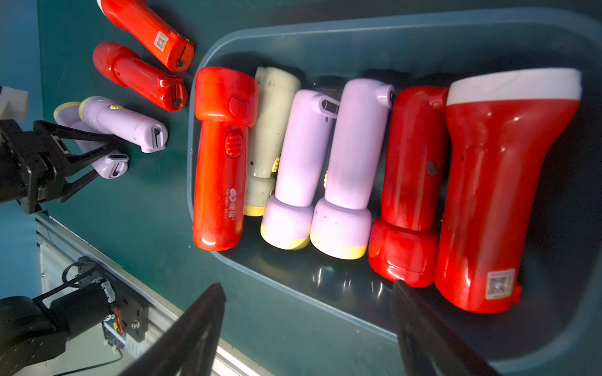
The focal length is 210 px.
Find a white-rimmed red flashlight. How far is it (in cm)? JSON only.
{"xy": [498, 195], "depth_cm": 10.6}
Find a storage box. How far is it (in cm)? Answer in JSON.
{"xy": [391, 42], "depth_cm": 12.6}
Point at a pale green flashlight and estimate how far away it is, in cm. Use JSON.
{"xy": [271, 130], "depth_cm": 17.9}
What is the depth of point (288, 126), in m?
0.18
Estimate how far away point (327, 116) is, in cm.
16.6
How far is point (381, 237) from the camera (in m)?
0.15
